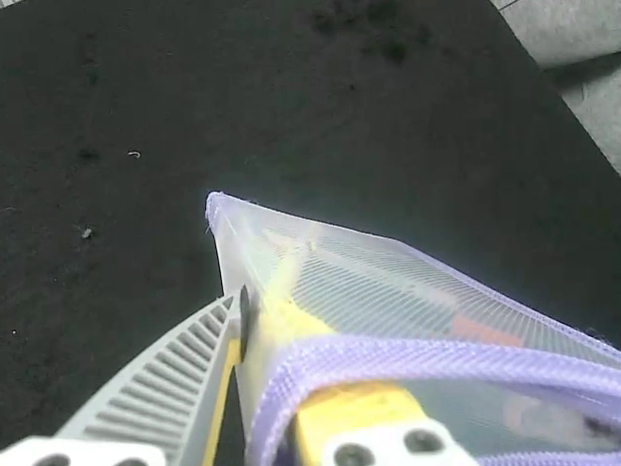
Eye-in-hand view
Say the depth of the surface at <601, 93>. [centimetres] 41.5 centimetres
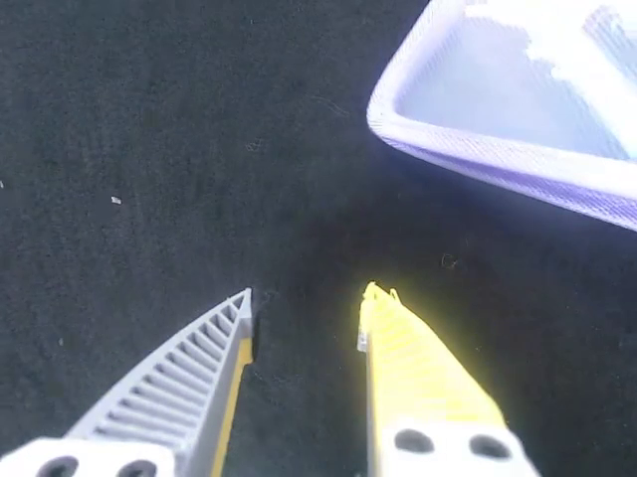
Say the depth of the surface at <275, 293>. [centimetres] 18.9 centimetres
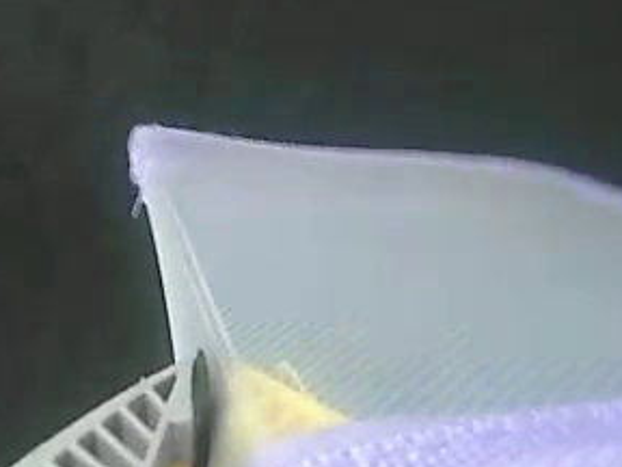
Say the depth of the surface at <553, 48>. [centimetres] 31.4 centimetres
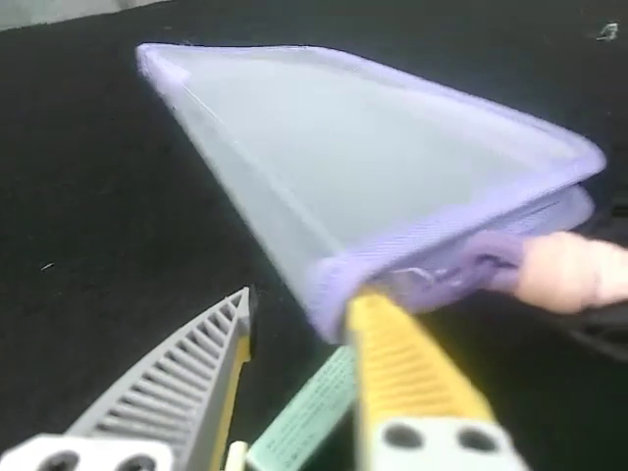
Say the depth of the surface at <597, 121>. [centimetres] 29.1 centimetres
